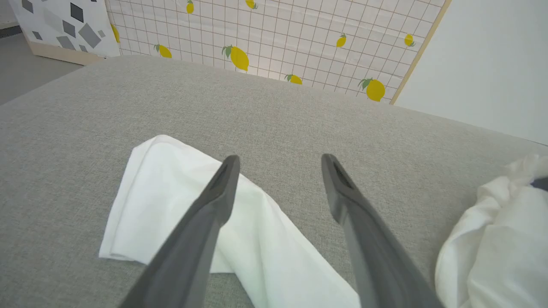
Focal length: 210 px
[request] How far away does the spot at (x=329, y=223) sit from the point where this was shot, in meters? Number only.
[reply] 0.183
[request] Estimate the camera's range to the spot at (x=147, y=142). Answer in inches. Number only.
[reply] 8.0
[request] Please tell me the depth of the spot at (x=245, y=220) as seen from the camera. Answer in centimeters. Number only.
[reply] 17.3
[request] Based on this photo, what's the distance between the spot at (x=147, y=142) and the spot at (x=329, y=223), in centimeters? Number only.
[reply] 18.9
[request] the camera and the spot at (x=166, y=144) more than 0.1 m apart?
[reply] yes
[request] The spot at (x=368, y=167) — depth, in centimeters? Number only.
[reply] 24.0
